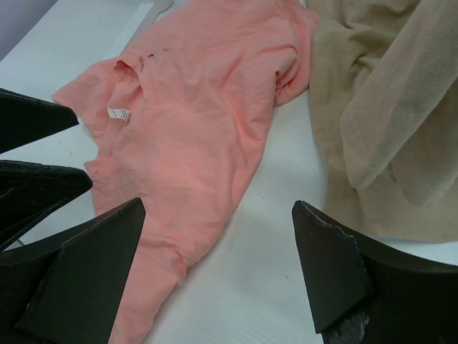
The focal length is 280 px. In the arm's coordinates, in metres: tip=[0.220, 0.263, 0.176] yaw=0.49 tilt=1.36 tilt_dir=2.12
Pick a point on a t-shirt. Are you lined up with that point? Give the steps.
T-shirt: pixel (193, 122)
Going straight down, the gripper lands at: (263, 260)
Offset right in the image: about -0.078 m
Offset up in the image: about 0.170 m
Image right, in the arm's axes = (cos(yaw), sin(yaw)) = (cos(0.49), sin(0.49)) = (0.882, 0.471)
Image up, in the arm's axes = (-sin(yaw), cos(yaw)) = (-0.471, 0.882)
Move = offset right * image right + offset up * image up = -0.078 * (0.882, 0.471) + 0.170 * (-0.471, 0.882) = (-0.149, 0.113) m
New position = tip + move = (0.220, 0.263) + (-0.149, 0.113) = (0.071, 0.376) m
Distance to move = sqrt((-0.149)^2 + 0.113^2) = 0.187 m
Lined up (within 0.02 m)? 0.187 >= 0.02, so no
